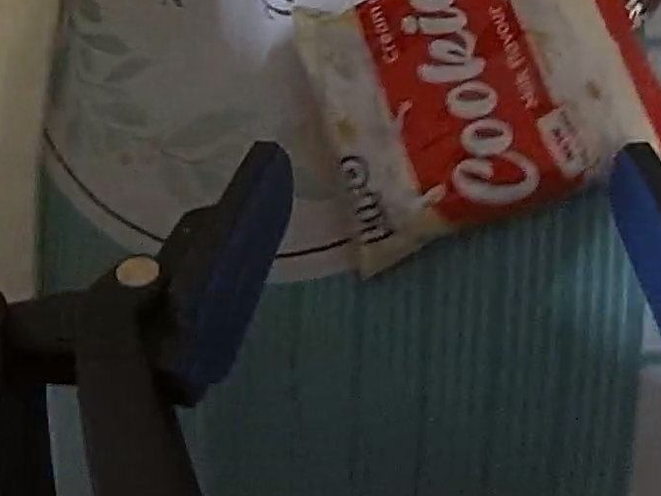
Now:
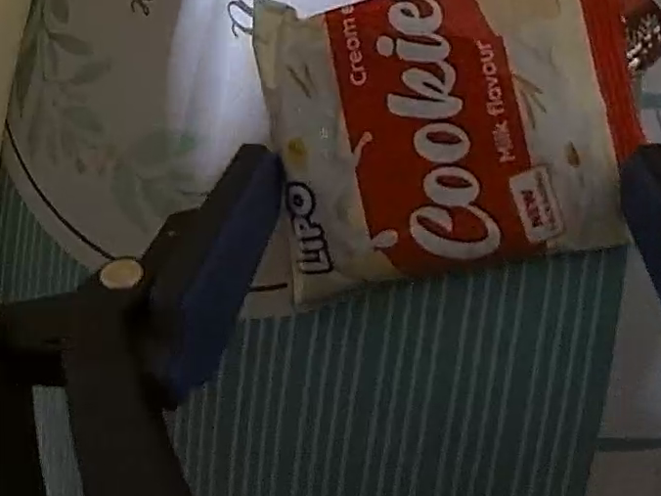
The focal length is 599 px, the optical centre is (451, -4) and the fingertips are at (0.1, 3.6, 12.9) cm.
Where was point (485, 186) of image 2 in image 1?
[517, 131]
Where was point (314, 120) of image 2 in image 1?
[356, 98]
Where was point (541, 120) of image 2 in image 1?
[558, 65]
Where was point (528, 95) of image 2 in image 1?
[543, 45]
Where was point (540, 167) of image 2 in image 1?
[563, 106]
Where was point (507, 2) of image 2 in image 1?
out of view
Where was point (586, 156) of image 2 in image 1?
[605, 89]
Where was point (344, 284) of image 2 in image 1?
[402, 244]
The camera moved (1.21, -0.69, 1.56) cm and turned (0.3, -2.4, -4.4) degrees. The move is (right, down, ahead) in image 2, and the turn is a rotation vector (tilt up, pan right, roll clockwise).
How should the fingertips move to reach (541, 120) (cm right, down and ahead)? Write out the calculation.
Same point in image 1: (558, 65)
Lens distortion: small
Without the rotation = (558, 65) rotated by (-0.3, 2.4, 4.4) degrees = (578, 78)
Shift in y = 78 - 120 = -42 px
Pixels from centre = 78 - (-4) = 82 px
Depth = (focal length * move down - pixels from centre * move ahead) / shift = (599 * (-0.69) - 82 * 1.56) / (-42) = (-413.31 - 127.92) / (-42) = -541.23 / (-42) = 12.9 cm
Right of the camera = (x - centre x) * depth / focal length = (541 - 451) * 12.9 / 599 = 1.9 cm
Down from the camera = (y - centre y) * depth / focal length = (120 - (-4)) * 12.9 / 599 = 2.7 cm
From the fingertips = (right, down, depth) - fingertips = (1.9, 2.7, 12.9) - (0.1, 3.6, 12.9) = (1.8, -0.9, 0.0) cm
Between the fingers? yes
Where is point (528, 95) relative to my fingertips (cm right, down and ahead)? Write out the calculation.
Same point in image 1: (543, 45)
Lens distortion: small
Without the rotation = (543, 45) rotated by (-0.3, 2.4, 4.4) degrees = (565, 56)
Shift in y = 56 - 95 = -39 px
Pixels from centre = 56 - (-4) = 60 px
Depth = (focal length * move down - pixels from centre * move ahead) / shift = (599 * (-0.69) - 60 * 1.56) / (-39) = (-413.31 - 93.6) / (-39) = -506.91 / (-39) = 13.0 cm
Right of the camera = (x - centre x) * depth / focal length = (528 - 451) * 13.0 / 599 = 1.7 cm
Down from the camera = (y - centre y) * depth / focal length = (95 - (-4)) * 13.0 / 599 = 2.1 cm
From the fingertips = (right, down, depth) - fingertips = (1.7, 2.1, 13.0) - (0.1, 3.6, 12.9) = (1.6, -1.5, 0.1) cm
Between the fingers? maybe
